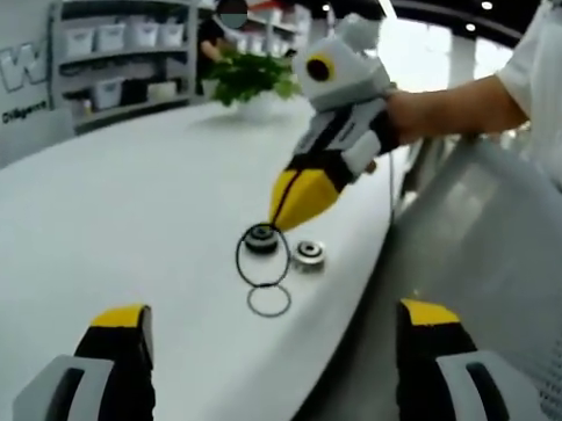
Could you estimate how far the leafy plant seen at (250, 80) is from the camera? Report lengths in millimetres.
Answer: 796 mm
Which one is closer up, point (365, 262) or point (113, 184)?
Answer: point (365, 262)
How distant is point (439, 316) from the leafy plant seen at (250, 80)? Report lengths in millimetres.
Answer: 896 mm
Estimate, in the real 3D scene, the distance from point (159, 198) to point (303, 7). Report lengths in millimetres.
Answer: 4818 mm
